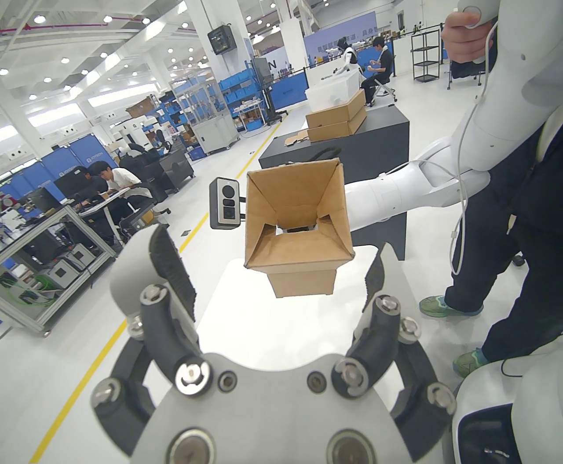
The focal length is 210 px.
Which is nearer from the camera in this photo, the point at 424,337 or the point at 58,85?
the point at 424,337

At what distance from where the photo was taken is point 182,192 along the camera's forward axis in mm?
4297

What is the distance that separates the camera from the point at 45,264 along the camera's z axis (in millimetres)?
2454

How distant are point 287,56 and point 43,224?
281.34 inches

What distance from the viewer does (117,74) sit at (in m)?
5.81

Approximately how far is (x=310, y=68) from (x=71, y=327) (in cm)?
768.3

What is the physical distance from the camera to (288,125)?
17.704ft

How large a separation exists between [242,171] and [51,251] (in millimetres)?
3063

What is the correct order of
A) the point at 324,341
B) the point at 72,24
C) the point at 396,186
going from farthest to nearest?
the point at 72,24 → the point at 324,341 → the point at 396,186

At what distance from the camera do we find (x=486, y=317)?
985 mm

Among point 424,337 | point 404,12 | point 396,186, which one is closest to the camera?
point 396,186

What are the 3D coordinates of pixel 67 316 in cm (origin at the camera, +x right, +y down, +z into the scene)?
(-233.6, 91.7, 221.1)

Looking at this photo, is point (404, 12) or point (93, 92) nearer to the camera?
point (404, 12)

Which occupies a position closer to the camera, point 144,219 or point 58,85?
point 144,219

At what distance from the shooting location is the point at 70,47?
4.08 metres

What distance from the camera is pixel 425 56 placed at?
448.9 cm

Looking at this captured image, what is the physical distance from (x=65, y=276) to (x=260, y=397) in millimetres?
3313

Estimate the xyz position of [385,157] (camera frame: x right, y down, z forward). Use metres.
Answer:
(0.532, -0.369, 0.991)

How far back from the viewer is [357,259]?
0.69 metres

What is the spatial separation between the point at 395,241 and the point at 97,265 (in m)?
3.35

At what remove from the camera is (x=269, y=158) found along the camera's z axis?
1.14 metres

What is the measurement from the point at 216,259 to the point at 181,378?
7.050 feet

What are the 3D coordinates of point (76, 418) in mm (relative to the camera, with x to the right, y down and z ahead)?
(-1333, 1241, 1242)
